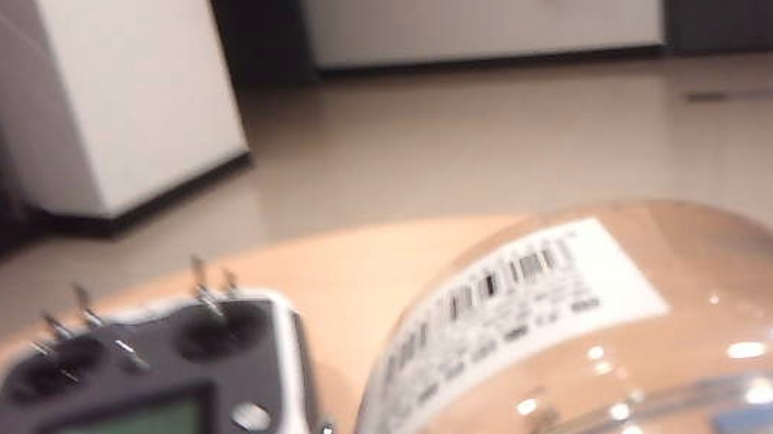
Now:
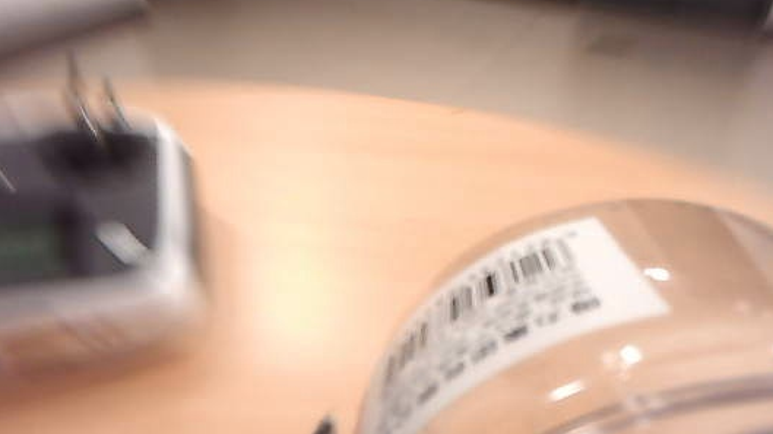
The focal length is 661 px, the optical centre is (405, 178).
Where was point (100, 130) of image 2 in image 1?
[217, 309]
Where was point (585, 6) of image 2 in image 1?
[668, 60]
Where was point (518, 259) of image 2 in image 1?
on the gripper
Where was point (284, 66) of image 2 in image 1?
[383, 184]
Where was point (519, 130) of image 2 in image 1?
hidden
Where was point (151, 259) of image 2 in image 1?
[272, 426]
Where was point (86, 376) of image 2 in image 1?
out of view
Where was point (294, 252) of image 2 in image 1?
hidden
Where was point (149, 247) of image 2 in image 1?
[269, 415]
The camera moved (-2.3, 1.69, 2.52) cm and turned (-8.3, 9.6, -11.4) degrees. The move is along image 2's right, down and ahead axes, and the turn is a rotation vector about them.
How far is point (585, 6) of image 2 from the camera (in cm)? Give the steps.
In image 1: (668, 60)
Lens distortion: small
Corrected for the turn = (668, 60) rotated by (8.3, -9.6, 11.4) degrees = (580, 11)
Parallax in x = 580 - 585 = -5 px, too small to triangulate
Estimated depth: about 440.4 cm
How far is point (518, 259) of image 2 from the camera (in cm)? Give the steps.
In image 1: it moves with the camera, so can't triangulate
Estimated depth: about 9.8 cm
